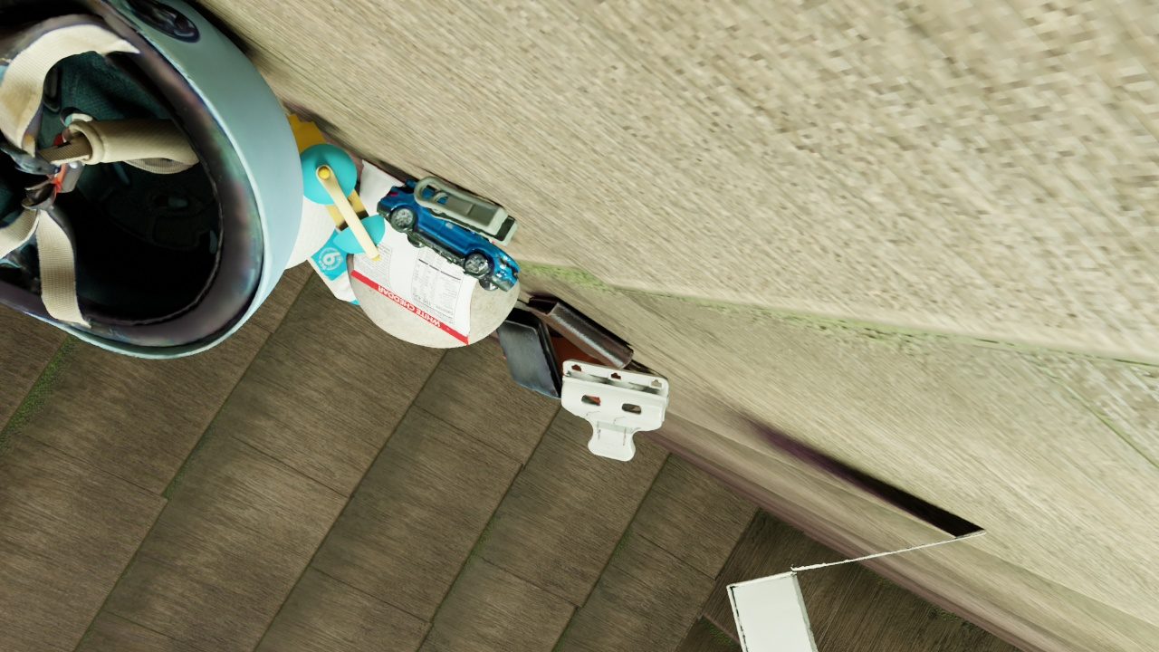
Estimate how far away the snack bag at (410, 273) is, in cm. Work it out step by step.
Opposite edges: (362, 172), (506, 313)
Real size: about 17.5 cm
Size in pixels = sqrt((506 - 362)^2 + (313 - 172)^2) = 202 px
Focal length: about 830 px
Distance = focal length * real size / size in pixels = 830 * 17.5 / 202 = 71.9 cm
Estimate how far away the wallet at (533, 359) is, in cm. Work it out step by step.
Opposite edges: (517, 308), (548, 396)
Real size: about 11.8 cm
Size in pixels = sqrt((548 - 517)^2 + (396 - 308)^2) = 93 px
Distance = focal length * real size / size in pixels = 830 * 11.8 / 93 = 105.3 cm
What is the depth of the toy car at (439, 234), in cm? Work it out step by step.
Opposite edges: (382, 198), (517, 279)
Real size: about 11.9 cm
Size in pixels = sqrt((517 - 382)^2 + (279 - 198)^2) = 157 px
Distance = focal length * real size / size in pixels = 830 * 11.9 / 157 = 62.9 cm
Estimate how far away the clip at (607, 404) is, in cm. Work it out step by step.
Opposite edges: (561, 403), (668, 403)
Real size: about 12.8 cm
Size in pixels = 668 - 561 = 107 px
Distance = focal length * real size / size in pixels = 830 * 12.8 / 107 = 99.3 cm
